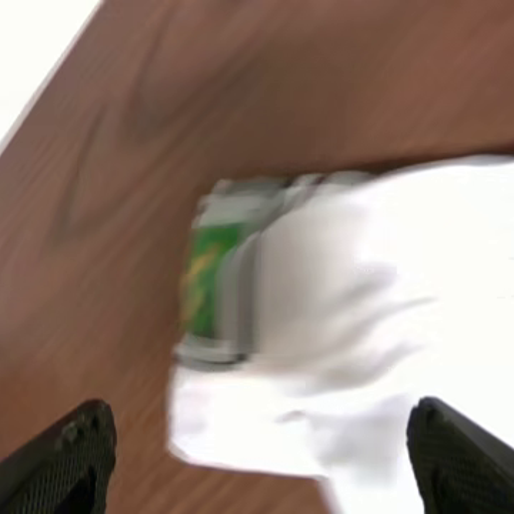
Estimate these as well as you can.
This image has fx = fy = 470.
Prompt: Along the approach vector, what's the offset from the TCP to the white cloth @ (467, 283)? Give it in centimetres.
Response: 9.3 centimetres

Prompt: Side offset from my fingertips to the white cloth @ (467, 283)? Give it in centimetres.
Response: 8.3 centimetres to the right

